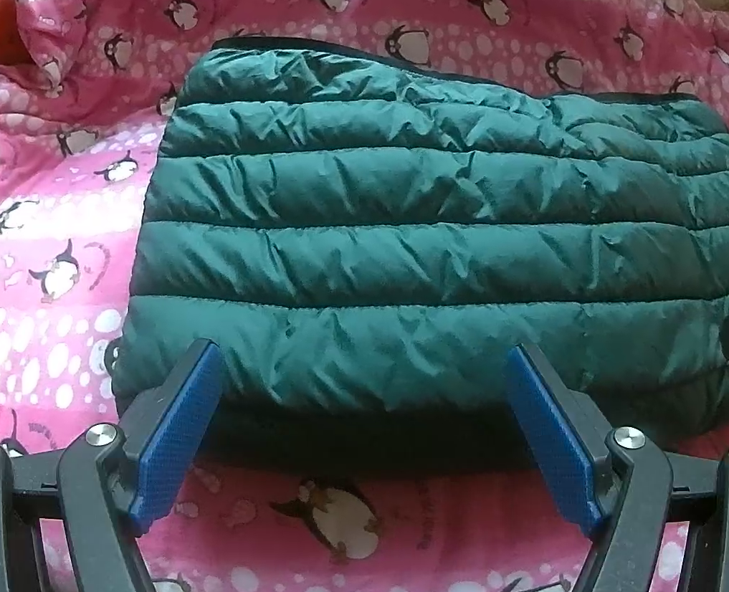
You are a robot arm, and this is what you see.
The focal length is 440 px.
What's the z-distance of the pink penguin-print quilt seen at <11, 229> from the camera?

It's roughly 11.8 in from the lens.

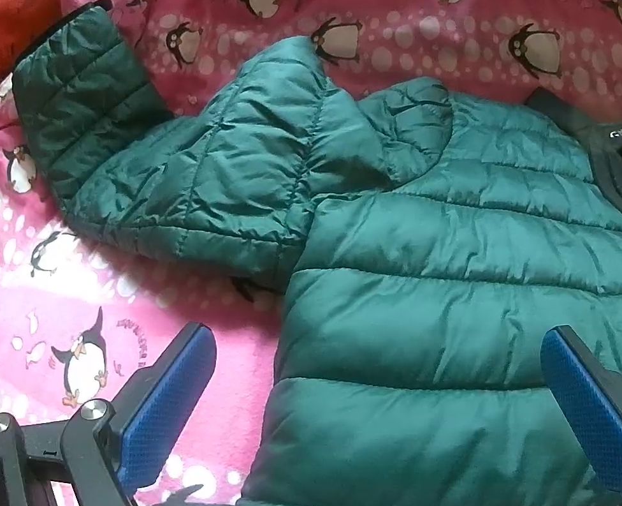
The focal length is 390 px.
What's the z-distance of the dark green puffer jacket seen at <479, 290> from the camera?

It's roughly 5.8 in from the lens.

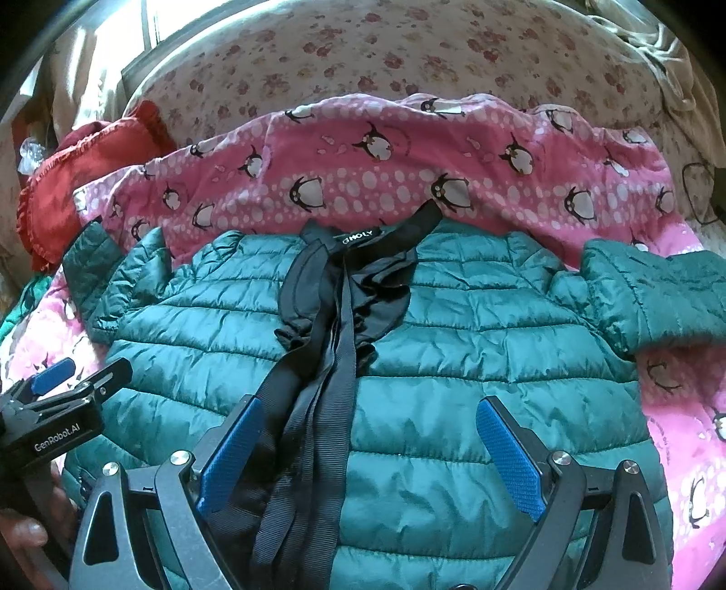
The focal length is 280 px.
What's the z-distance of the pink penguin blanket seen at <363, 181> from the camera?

It's roughly 13.2 in from the lens.

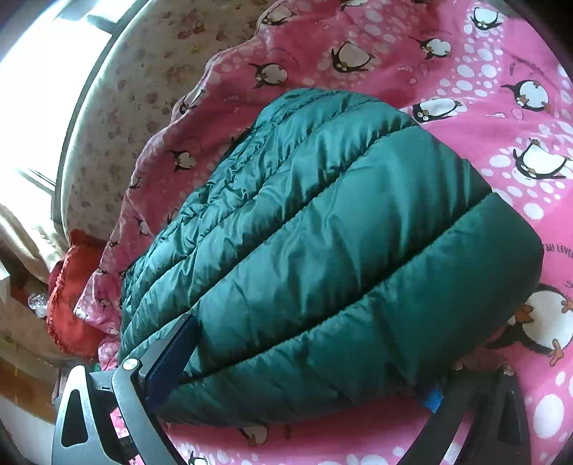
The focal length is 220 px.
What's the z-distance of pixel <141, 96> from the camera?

It's roughly 10.4 in from the lens.

